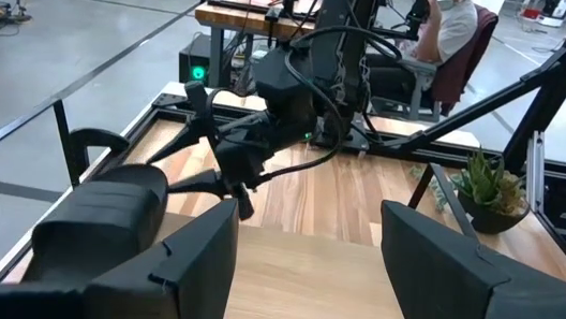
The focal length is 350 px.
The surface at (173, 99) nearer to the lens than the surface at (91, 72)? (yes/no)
Yes.
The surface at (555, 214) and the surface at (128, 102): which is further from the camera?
The surface at (128, 102).
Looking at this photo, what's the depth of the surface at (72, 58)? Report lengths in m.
About 3.03 meters.
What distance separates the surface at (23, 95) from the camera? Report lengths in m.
About 2.41 meters.
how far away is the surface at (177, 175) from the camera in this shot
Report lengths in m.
About 0.58 meters.
